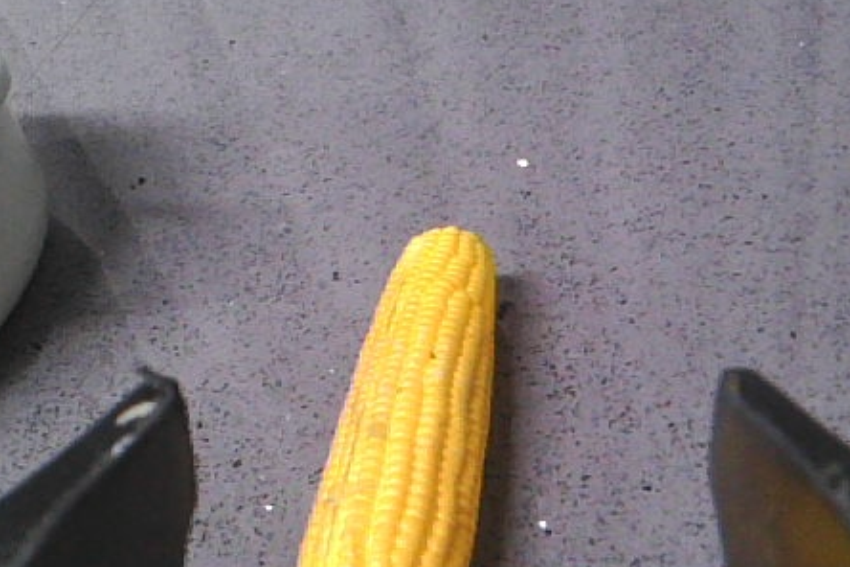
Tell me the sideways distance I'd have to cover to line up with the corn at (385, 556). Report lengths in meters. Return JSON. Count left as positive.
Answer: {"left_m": 0.016}
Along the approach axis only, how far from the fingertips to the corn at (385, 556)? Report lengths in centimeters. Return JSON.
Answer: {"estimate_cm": 11.0}
